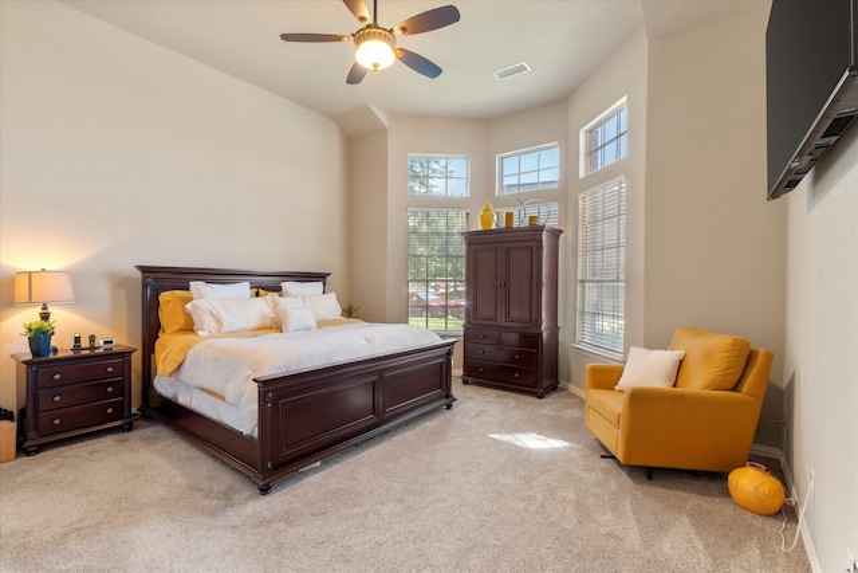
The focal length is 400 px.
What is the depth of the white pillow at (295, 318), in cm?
397.1
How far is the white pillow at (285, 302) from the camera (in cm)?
419.5
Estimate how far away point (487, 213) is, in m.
5.156
